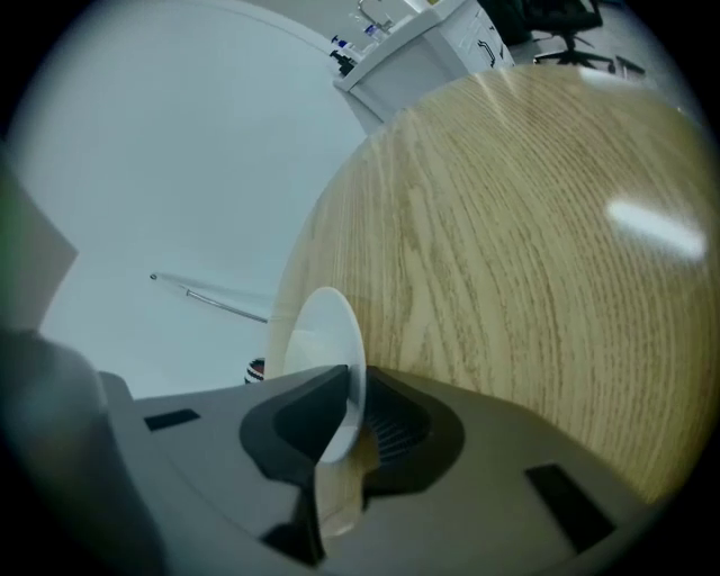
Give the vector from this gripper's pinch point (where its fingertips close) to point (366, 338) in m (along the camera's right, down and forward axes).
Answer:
(0.011, -0.015, 0.012)

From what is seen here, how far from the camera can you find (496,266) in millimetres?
62

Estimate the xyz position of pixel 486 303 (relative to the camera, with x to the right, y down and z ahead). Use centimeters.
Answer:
(5.4, 0.8, 6.3)

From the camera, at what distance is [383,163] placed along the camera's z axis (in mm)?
161

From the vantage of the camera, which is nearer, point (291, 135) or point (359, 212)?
point (359, 212)

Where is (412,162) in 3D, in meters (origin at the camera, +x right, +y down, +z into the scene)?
(0.045, -0.105, 0.124)

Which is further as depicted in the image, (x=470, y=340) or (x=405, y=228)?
(x=405, y=228)

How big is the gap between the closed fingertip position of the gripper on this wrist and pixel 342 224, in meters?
0.15

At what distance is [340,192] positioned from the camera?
0.23 meters

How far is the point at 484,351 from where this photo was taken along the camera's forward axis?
0.190 feet

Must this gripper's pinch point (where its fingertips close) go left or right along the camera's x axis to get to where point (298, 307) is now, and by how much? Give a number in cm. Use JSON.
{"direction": "left", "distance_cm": 8.1}

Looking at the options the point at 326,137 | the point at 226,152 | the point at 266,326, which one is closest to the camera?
the point at 226,152

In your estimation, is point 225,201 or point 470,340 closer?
point 470,340

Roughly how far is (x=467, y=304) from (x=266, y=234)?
684mm

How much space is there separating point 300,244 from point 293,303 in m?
0.12

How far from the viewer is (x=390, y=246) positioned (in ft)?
0.39

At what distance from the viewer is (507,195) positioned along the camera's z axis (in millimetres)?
61

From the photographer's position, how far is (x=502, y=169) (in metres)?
0.06

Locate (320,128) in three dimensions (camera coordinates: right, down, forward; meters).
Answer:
(-0.154, -0.602, 0.509)

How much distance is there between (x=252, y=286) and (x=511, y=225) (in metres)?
0.76

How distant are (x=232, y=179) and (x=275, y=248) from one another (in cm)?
29.8

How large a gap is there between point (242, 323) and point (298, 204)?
56.4 centimetres

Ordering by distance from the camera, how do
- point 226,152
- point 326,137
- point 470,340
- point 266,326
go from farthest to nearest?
point 266,326 → point 326,137 → point 226,152 → point 470,340

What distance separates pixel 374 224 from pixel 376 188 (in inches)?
1.82

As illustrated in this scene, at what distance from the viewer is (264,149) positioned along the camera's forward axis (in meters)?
0.46

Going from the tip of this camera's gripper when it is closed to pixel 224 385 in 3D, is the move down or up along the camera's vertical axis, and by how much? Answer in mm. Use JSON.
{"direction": "down", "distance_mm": 495}

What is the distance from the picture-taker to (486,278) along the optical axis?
65 millimetres
